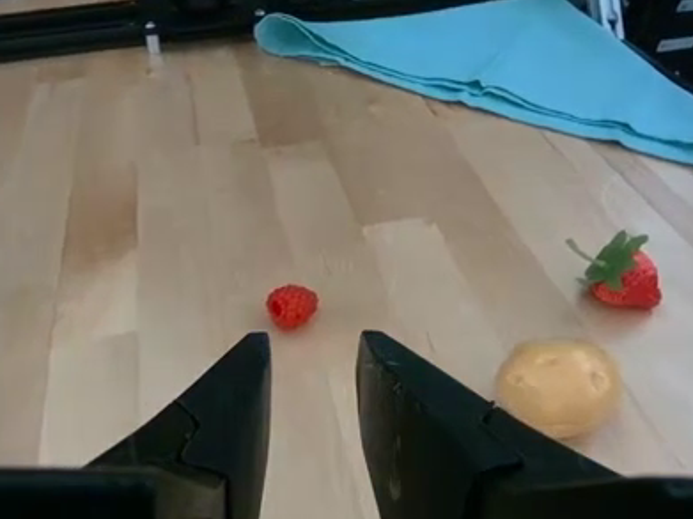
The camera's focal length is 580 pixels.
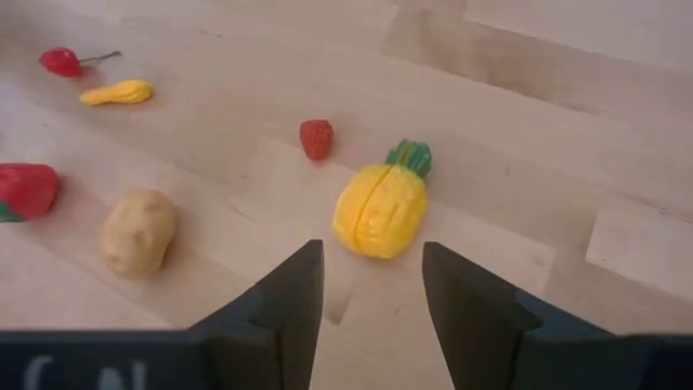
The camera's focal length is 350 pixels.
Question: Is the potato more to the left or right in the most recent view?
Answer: left

